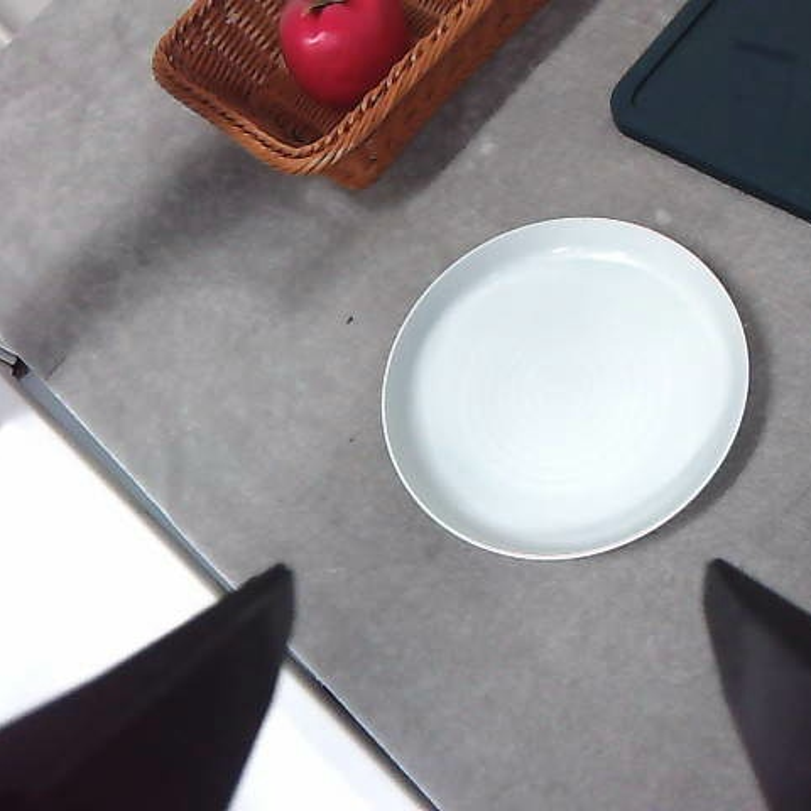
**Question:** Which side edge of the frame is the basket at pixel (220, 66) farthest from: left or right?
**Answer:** right

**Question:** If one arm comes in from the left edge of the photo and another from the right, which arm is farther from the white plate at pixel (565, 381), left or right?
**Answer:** left

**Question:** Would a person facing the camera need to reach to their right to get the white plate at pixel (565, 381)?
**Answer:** no

